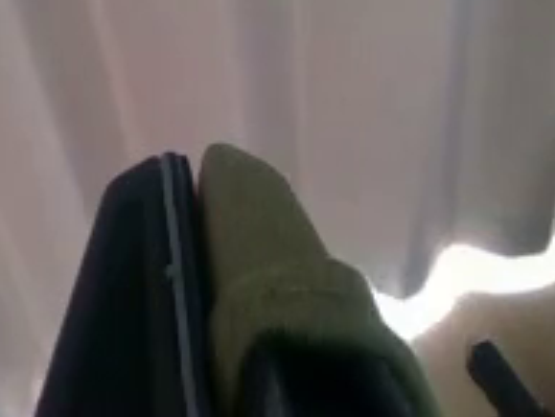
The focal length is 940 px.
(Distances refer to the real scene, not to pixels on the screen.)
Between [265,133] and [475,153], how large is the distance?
9.68 inches

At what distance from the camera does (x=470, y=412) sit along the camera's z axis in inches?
45.41

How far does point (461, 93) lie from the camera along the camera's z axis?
95.9 centimetres

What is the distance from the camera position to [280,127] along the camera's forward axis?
2.966ft

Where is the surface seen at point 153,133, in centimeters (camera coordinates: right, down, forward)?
(-11.6, -6.8, 85.2)

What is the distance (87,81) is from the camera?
788mm

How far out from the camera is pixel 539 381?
3.849ft

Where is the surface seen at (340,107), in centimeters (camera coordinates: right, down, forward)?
(5.5, -9.6, 92.0)

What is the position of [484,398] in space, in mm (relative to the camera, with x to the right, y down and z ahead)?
(240, 228, 1166)

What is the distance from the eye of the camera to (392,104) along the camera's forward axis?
0.941 m

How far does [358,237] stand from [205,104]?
275 millimetres

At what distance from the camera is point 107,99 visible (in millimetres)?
807

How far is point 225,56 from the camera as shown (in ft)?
2.726

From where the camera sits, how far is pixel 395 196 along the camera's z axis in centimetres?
102.6
